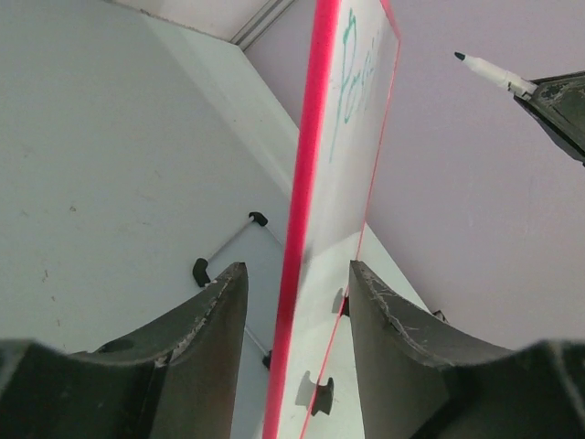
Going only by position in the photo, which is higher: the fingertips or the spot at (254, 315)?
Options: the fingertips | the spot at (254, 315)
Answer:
the fingertips
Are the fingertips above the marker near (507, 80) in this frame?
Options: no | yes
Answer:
no
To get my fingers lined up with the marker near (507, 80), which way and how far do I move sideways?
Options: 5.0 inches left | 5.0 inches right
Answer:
5.0 inches right
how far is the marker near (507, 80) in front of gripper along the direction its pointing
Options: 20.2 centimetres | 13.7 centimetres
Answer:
13.7 centimetres
